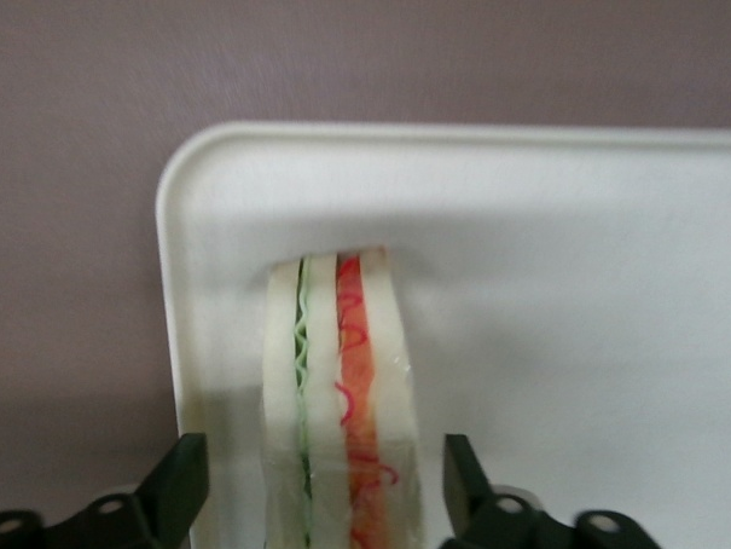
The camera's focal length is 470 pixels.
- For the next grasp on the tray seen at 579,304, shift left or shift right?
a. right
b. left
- a
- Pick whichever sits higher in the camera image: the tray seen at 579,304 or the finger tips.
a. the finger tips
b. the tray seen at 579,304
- b
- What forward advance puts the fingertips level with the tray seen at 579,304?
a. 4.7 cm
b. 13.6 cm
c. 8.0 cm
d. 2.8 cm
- a
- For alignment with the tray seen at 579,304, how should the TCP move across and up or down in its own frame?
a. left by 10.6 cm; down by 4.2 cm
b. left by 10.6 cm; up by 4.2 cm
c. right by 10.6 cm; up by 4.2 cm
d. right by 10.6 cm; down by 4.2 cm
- c
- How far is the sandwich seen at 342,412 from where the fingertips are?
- 1.9 cm
